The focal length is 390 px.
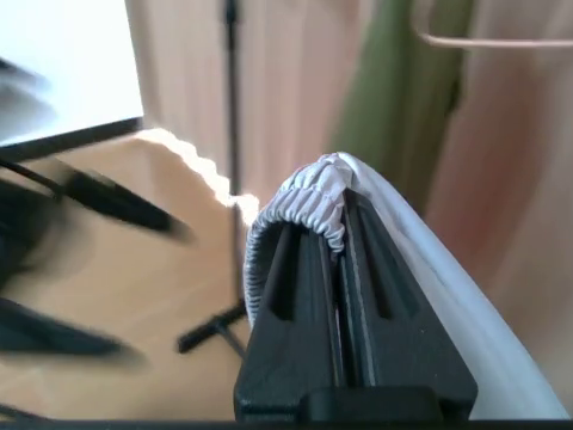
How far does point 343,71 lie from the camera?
741 millimetres

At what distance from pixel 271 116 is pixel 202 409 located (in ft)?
2.383

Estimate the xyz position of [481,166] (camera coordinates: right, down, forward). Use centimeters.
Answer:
(33.7, -8.4, 64.8)

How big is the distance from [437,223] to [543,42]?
36.4cm

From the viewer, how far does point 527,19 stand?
20.03 inches

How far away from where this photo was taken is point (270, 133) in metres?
0.971

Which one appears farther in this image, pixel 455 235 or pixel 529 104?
pixel 455 235

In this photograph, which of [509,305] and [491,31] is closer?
[491,31]

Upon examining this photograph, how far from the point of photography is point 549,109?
0.539 metres

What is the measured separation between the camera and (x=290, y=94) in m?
0.858

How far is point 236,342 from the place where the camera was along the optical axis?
1.044 metres

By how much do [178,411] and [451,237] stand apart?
751mm

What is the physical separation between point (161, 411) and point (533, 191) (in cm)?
93.2

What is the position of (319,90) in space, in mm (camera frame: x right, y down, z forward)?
(70, -260, 800)

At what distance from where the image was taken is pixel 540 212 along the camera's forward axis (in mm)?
614

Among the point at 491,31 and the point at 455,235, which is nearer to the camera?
the point at 491,31

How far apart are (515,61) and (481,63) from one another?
0.152 feet

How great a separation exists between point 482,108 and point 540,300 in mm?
372

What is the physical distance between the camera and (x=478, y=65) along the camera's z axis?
57.6 centimetres

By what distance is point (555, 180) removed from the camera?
577 mm

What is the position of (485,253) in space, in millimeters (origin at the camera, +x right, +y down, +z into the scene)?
(381, 74, 719)
